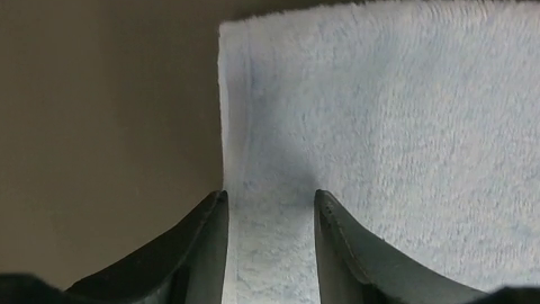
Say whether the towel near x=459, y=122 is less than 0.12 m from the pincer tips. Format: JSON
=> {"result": true}
